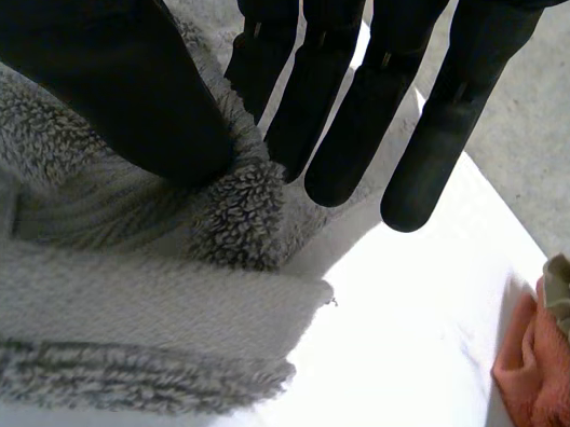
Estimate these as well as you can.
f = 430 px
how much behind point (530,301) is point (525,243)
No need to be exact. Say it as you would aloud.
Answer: One hundred sixty-three millimetres
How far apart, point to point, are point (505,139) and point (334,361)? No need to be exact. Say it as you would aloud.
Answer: Five hundred two millimetres
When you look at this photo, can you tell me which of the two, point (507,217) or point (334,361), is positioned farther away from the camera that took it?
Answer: Point (507,217)
